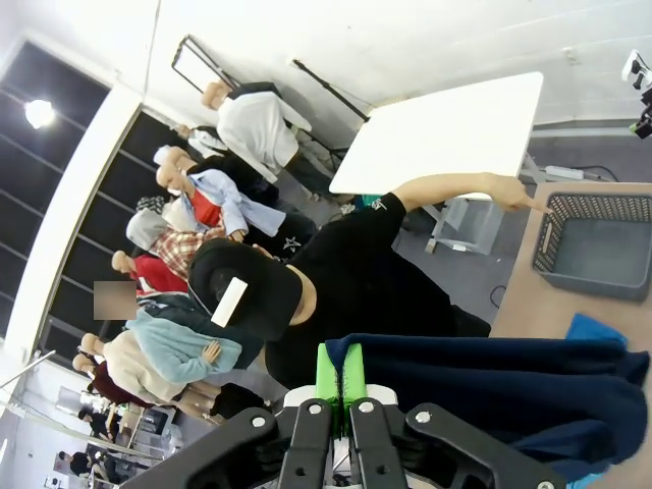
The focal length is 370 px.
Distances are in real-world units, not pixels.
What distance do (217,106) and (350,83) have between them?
113.3cm

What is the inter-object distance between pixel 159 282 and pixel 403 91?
2.445m

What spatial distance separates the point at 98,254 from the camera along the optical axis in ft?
19.612

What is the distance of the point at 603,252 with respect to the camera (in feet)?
2.432

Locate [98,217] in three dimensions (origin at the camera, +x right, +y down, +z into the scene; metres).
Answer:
(-4.161, -0.508, 5.880)

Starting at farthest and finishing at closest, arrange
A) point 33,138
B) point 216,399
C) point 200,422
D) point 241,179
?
1. point 33,138
2. point 200,422
3. point 216,399
4. point 241,179

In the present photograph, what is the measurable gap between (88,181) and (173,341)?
5247 mm

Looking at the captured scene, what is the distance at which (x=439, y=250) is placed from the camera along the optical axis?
2420 millimetres

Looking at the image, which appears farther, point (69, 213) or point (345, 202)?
point (69, 213)

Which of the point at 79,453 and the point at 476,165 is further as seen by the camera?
the point at 79,453

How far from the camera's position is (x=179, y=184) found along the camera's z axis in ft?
7.300

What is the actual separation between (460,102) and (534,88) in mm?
376

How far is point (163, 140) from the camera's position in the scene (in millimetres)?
6310

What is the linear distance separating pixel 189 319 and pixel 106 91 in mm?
5585

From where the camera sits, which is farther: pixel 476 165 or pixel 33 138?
pixel 33 138

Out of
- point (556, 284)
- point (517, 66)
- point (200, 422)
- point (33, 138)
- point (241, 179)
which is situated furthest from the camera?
point (33, 138)

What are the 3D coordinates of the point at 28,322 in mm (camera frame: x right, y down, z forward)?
(-5502, 1424, 5136)

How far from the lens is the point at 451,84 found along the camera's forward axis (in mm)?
2206

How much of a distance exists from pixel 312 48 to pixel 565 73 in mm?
1789

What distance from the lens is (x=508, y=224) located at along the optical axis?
6.734ft

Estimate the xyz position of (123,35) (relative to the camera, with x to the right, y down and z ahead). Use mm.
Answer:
(-2414, -2508, 3445)

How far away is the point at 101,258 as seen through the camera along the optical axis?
6012 millimetres

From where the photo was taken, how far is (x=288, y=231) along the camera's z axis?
2.545 metres
